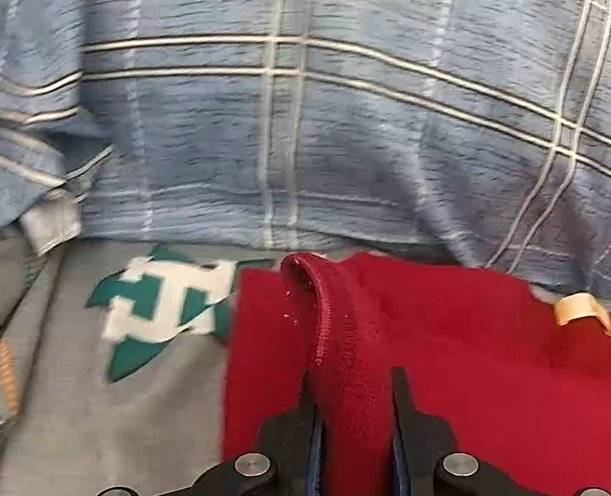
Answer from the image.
extra camera distance pixel x=497, y=246 compared to pixel x=546, y=22 - 6.6 cm
pixel x=422, y=157 behind pixel x=313, y=373 (depth) - 10.2 cm
Euclidean pixel x=422, y=157–pixel x=542, y=342 - 11.9 cm
